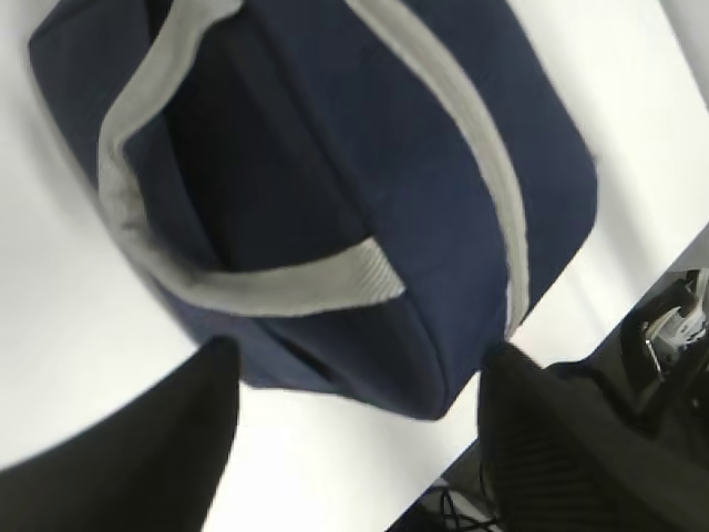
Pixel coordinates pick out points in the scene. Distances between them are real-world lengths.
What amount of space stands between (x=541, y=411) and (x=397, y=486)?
0.34 metres

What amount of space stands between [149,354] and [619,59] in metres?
0.53

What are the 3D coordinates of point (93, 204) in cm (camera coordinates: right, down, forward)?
(-15.7, -2.6, 33.0)

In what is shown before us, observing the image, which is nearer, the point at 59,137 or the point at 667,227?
the point at 59,137

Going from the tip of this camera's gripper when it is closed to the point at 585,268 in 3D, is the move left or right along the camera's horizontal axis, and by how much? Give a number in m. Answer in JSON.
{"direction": "right", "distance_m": 0.212}

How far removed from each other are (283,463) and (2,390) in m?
0.17

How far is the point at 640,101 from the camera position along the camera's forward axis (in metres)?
0.58

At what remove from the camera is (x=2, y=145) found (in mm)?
314

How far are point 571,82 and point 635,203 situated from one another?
5.54 inches

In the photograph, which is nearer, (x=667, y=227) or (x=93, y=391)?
(x=93, y=391)

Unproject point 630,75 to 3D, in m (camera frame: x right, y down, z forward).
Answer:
(0.290, -0.180, 0.578)

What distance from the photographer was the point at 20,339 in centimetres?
30.5

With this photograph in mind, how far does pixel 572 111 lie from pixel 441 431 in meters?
0.32

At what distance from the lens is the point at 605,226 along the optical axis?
52.8 cm

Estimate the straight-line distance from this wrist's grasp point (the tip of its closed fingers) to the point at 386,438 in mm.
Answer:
306

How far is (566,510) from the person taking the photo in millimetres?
79

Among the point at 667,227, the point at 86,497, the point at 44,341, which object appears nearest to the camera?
the point at 86,497

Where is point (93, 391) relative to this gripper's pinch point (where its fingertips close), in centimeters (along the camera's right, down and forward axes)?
(-15.3, 5.2, 19.8)

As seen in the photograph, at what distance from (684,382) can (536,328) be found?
0.20 metres

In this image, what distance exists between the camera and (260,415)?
36.3 centimetres

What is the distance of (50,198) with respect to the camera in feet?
1.05

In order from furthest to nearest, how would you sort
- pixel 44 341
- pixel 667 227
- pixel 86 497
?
pixel 667 227 > pixel 44 341 > pixel 86 497

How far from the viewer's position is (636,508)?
6.1cm

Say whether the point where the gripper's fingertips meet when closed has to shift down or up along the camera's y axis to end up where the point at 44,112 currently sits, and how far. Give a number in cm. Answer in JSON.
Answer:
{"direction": "up", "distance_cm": 11.1}

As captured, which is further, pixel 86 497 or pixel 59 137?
pixel 59 137

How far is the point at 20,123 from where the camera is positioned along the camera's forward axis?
32.0cm

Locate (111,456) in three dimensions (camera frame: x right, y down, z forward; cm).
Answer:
(-3.1, 2.7, 7.0)
